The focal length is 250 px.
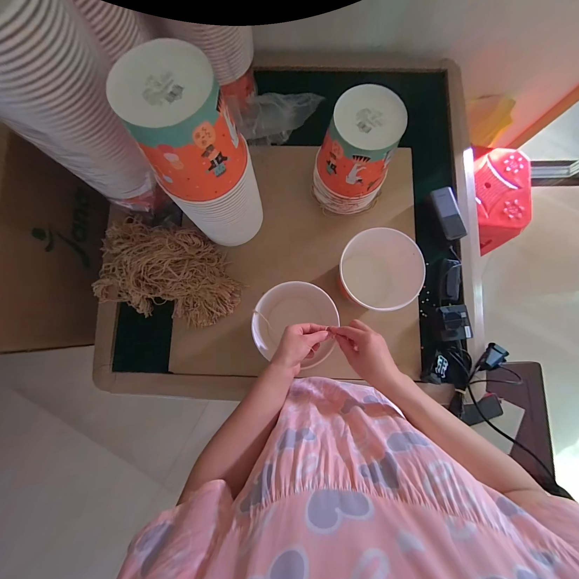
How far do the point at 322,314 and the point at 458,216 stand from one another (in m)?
0.402

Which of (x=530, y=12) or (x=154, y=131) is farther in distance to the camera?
(x=530, y=12)

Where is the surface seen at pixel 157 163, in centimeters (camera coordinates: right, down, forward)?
(-18.1, -17.2, 33.9)

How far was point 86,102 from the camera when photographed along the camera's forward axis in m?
0.318

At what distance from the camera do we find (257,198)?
56.3cm

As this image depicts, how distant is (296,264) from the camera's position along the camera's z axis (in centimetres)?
64.3

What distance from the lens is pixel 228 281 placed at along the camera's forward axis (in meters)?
0.595

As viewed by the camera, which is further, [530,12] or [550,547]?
[530,12]

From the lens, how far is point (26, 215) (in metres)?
0.535

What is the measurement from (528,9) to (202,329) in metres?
1.497

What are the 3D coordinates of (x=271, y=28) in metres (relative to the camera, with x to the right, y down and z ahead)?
(-0.050, -0.738, 0.700)

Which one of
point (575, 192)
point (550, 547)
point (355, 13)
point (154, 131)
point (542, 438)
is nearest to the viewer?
point (550, 547)

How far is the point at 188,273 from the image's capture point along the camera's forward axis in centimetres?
55.5

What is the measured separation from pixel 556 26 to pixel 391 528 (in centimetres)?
150.9

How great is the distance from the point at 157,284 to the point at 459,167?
813 mm

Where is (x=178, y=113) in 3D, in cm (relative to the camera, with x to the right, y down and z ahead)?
(-13.2, -21.0, 29.6)

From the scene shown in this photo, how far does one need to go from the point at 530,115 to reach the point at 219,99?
1357mm

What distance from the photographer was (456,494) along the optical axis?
0.228 metres

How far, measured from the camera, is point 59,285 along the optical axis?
2.011ft

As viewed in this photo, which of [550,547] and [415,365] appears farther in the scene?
[415,365]

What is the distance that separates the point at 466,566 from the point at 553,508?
5.84 inches

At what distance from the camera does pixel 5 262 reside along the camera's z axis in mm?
497

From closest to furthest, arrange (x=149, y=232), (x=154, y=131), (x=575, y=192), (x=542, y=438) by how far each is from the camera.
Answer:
(x=154, y=131), (x=149, y=232), (x=542, y=438), (x=575, y=192)
